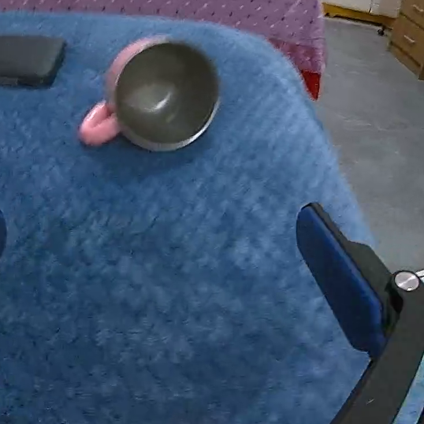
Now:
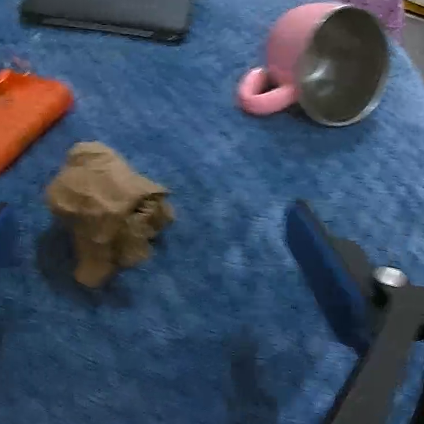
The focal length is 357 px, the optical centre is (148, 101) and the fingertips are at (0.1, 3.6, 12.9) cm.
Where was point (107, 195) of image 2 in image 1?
out of view
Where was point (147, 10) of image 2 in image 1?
[16, 60]
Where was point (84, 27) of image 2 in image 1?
out of view
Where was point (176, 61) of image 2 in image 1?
[37, 103]
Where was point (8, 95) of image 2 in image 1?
out of view
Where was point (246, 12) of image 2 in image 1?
[109, 52]
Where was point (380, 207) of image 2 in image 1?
[199, 220]
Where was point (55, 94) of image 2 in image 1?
out of view
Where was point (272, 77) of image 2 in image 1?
[110, 111]
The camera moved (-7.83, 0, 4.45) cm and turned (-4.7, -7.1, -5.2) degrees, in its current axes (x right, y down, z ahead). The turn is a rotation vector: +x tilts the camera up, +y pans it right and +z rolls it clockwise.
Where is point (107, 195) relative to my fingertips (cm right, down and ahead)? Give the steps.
In image 1: out of view, so can't triangulate
Depth ≈ 12.5 cm
Right of the camera = (x - centre x) × depth / focal length = (107 - 148) × 12.5 / 357 = -1.4 cm
Down from the camera = (y - centre y) × depth / focal length = (195 - 101) × 12.5 / 357 = 3.3 cm
Offset = (right, down, depth) - fingertips = (-1.4, 3.3, 12.5) - (0.1, 3.6, 12.9) = (-1.5, -0.3, -0.4) cm
Is that point where the fingertips would close? yes
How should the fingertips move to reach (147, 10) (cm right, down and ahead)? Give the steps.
In image 1: (16, 60)
Lens distortion: too large to triangulate
Depth ≈ 29.9 cm
Right of the camera ≈ -0.1 cm
Down from the camera ≈ -7.9 cm
Offset = (right, down, depth) - fingertips = (-0.1, -7.9, 29.9) - (0.1, 3.6, 12.9) = (-0.2, -11.5, 17.0) cm
Is that point where the fingertips would close? no
